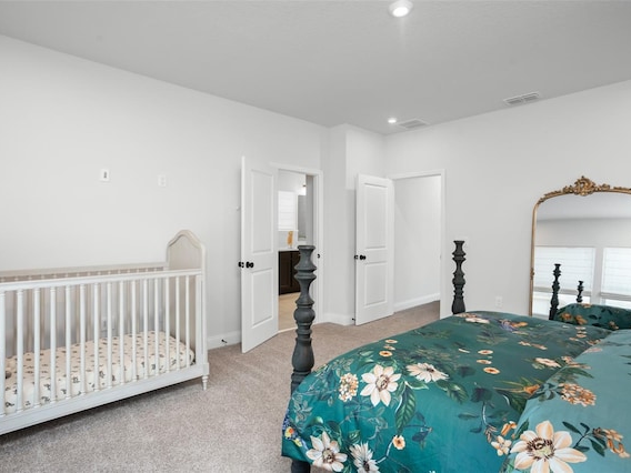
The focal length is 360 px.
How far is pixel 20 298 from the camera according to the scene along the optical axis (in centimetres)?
202

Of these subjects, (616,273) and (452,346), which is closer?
(452,346)

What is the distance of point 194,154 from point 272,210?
38.7 inches

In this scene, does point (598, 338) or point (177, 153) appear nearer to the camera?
point (598, 338)

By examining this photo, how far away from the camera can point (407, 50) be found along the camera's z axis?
2748mm

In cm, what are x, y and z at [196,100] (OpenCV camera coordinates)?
(-119, -136, 361)

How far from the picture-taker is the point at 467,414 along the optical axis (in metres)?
1.12

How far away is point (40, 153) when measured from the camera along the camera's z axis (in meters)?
2.75

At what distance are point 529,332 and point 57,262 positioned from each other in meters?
3.28

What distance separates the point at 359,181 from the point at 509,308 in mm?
2277

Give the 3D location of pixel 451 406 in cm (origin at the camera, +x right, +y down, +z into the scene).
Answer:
(44, 55, 116)

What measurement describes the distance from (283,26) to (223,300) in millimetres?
2601

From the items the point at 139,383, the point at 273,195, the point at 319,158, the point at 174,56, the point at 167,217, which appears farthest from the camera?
the point at 319,158

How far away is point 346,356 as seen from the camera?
156 centimetres

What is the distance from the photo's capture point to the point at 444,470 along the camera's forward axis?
111cm

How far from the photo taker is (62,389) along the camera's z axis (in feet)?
7.10

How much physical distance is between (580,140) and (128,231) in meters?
4.40

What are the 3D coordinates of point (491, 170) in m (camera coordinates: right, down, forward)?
(2.06, -0.77, 4.21)

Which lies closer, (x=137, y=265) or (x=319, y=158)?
(x=137, y=265)

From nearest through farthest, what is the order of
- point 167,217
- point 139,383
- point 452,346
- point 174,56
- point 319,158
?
point 452,346 → point 139,383 → point 174,56 → point 167,217 → point 319,158

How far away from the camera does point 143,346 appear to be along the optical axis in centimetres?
259

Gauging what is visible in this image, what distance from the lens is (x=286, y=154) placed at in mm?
4407

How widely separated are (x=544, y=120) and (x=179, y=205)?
152 inches
